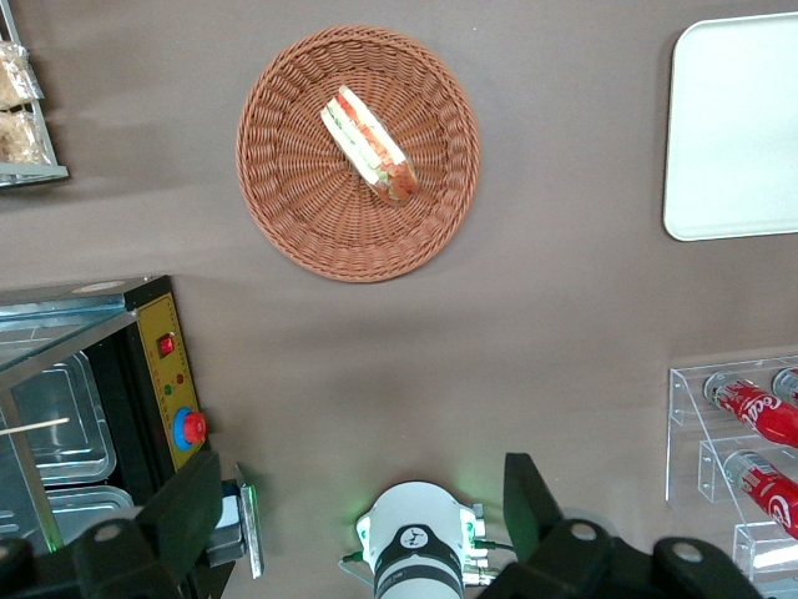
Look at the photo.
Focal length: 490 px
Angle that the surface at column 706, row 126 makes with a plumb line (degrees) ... 90
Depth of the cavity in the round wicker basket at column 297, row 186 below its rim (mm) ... 44
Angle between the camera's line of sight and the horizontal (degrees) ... 76
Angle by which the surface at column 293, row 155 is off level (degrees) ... 2
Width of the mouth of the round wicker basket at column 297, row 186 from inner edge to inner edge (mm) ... 275
